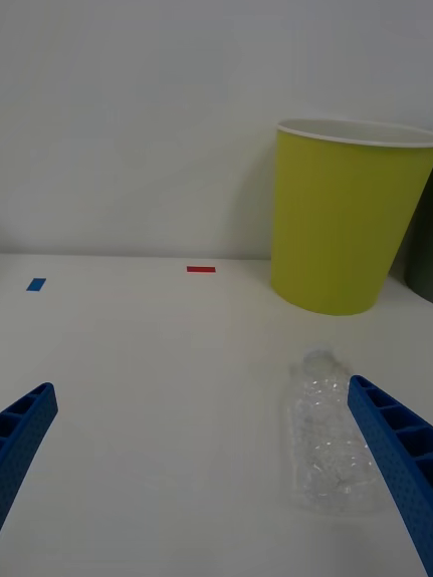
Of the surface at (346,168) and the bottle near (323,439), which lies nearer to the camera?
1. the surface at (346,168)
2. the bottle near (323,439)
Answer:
2.
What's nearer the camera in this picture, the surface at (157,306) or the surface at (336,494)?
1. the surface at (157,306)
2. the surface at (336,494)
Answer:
2.
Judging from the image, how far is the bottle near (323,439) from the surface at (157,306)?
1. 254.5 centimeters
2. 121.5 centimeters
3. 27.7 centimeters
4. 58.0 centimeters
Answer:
3.
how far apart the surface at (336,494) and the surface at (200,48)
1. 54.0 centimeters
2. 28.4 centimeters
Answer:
1.
